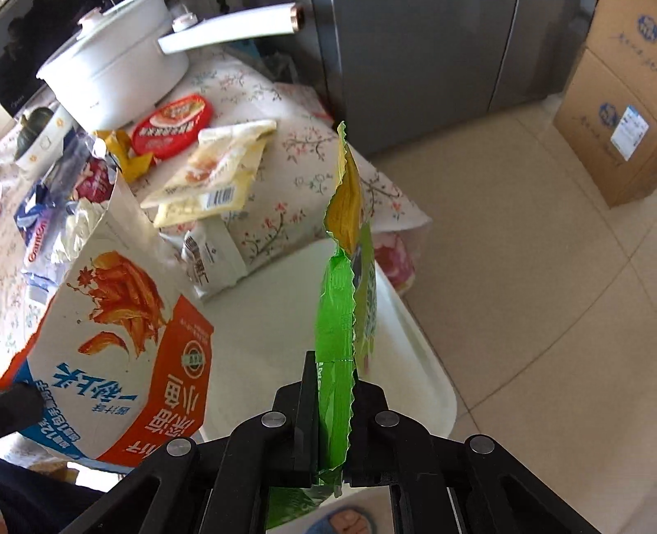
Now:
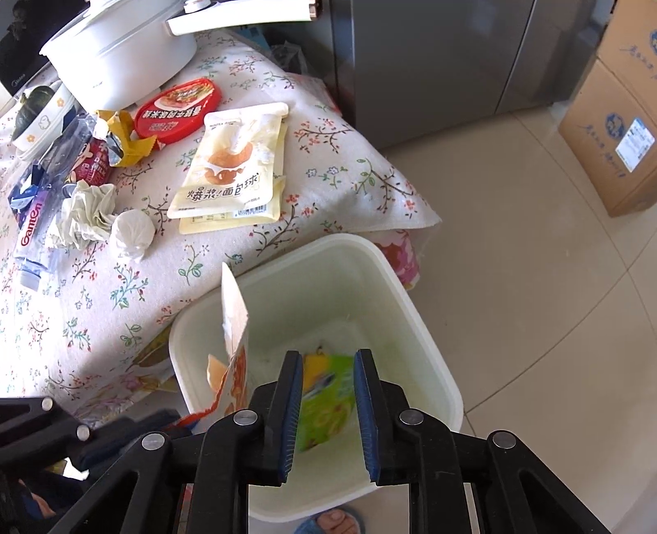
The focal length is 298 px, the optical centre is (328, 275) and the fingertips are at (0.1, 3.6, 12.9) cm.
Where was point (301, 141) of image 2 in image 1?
[289, 151]
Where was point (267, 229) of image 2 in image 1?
[258, 238]
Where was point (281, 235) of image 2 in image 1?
[271, 243]
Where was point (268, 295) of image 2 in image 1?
[265, 300]
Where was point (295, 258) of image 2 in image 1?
[286, 264]
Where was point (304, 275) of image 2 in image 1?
[298, 279]
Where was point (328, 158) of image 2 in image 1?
[315, 166]
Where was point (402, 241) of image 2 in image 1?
[394, 242]
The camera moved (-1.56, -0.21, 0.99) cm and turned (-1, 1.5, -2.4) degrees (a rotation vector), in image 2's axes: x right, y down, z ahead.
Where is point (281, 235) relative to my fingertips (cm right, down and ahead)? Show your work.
Same point in image 1: (271, 243)
Lens distortion: small
With the camera's turn undone = (271, 243) rotated by (1, -1.5, 2.4) degrees = (264, 235)
Disparity in x = 264 - 281 = -17 px
Pixels from centre = 264 - 328 = -64 px
Depth = (focal length · move right - pixels from centre · move ahead) / disparity = (298 · (-1.56) - (-64) · 0.99) / (-17) = (-464.88 - (-63.36)) / (-17) = -401.52 / (-17) = 23.6 cm
Right of the camera = (x - centre x) · depth / focal length = (281 - 328) · 23.6 / 298 = -3.7 cm
Down from the camera = (y - centre y) · depth / focal length = (235 - 275) · 23.6 / 298 = -3.2 cm
From the fingertips = (right, down, depth) - fingertips = (-3.7, -3.2, 23.6) - (0.1, 3.6, 12.9) = (-3.8, -6.8, 10.7) cm
Between the fingers? no
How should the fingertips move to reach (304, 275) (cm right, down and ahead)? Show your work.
Same point in image 1: (298, 279)
Lens distortion: small
With the camera's turn undone = (298, 279) rotated by (1, -1.5, 2.4) degrees = (290, 272)
Disparity in x = 290 - 304 = -14 px
Pixels from centre = 290 - 328 = -38 px
Depth = (focal length · move right - pixels from centre · move ahead) / disparity = (298 · (-1.56) - (-38) · 0.99) / (-14) = (-464.88 - (-37.62)) / (-14) = -427.26 / (-14) = 30.5 cm
Right of the camera = (x - centre x) · depth / focal length = (304 - 328) · 30.5 / 298 = -2.5 cm
Down from the camera = (y - centre y) · depth / focal length = (275 - 275) · 30.5 / 298 = 0.0 cm
From the fingertips = (right, down, depth) - fingertips = (-2.5, 0.0, 30.5) - (0.1, 3.6, 12.9) = (-2.6, -3.6, 17.6) cm
Between the fingers? no
